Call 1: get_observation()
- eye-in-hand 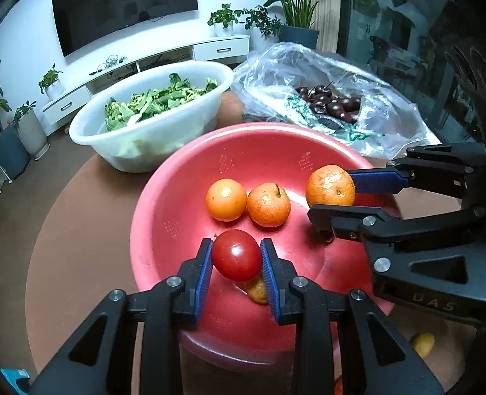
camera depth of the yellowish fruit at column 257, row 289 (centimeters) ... 12.9
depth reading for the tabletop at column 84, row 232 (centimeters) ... 18.0
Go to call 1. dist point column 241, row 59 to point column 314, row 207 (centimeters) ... 227.2
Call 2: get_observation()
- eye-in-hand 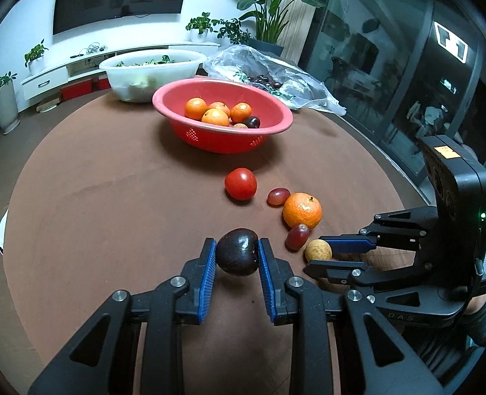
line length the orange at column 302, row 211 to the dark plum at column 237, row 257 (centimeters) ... 10.1
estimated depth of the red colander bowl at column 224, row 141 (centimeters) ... 22.2
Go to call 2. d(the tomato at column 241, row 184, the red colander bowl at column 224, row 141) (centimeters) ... 6.0
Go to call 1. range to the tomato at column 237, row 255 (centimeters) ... 10.4
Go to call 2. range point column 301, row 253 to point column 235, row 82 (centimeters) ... 31.4
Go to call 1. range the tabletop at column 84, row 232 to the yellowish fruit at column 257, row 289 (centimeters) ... 21.4
